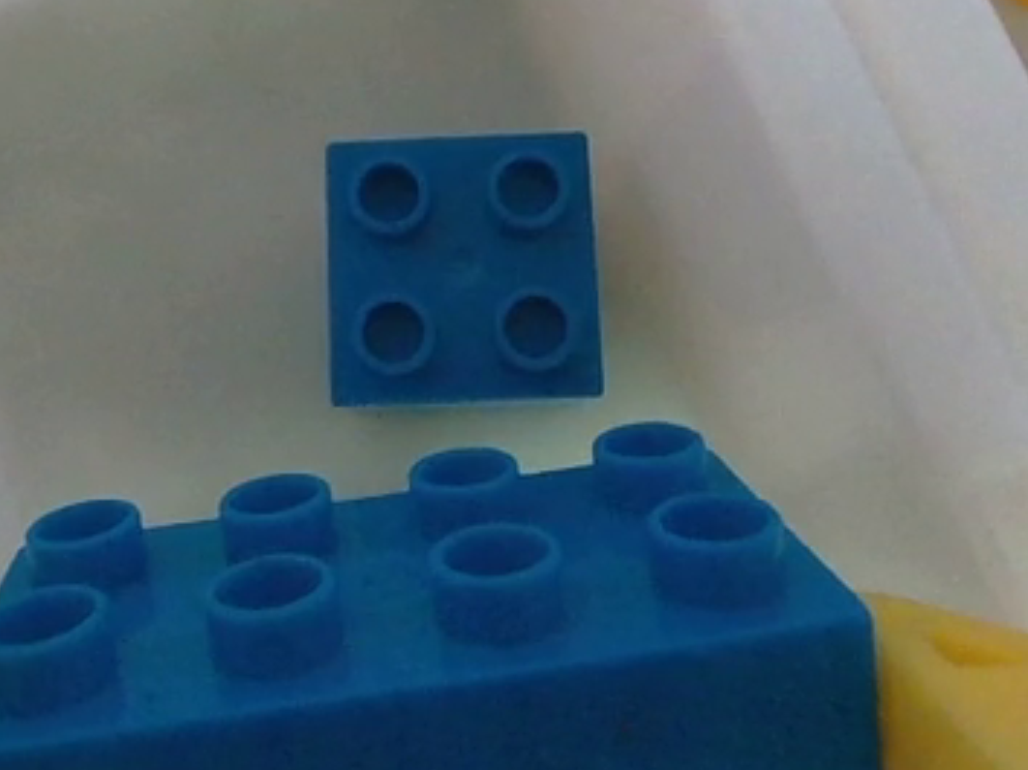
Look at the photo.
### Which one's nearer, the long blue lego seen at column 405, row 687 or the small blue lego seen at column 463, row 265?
The long blue lego

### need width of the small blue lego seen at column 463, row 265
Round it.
~0.03 meters

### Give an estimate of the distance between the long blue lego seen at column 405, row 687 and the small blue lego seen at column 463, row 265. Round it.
~0.07 meters

